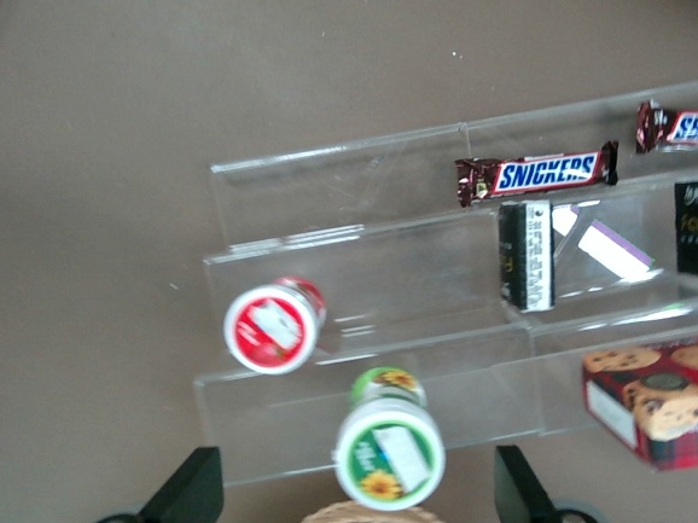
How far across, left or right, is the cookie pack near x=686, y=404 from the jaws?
right by 6.4in
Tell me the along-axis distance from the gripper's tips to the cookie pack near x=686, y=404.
approx. 3.2in
